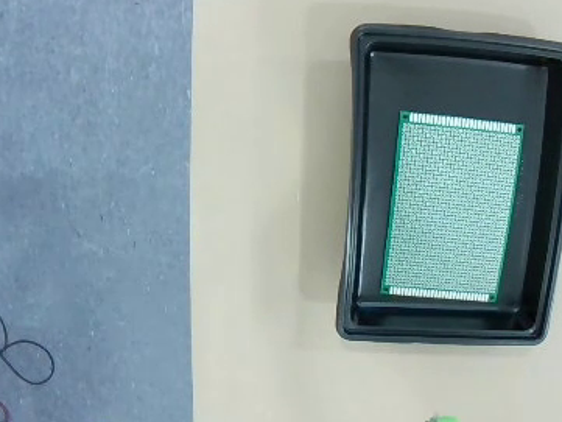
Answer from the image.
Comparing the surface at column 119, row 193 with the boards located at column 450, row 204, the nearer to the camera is the boards located at column 450, row 204.
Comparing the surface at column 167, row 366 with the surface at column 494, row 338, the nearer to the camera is the surface at column 494, row 338.
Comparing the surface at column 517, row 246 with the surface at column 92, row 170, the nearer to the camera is the surface at column 517, row 246.
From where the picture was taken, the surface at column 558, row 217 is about 31.5cm away.
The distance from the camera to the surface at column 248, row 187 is 35.8cm.
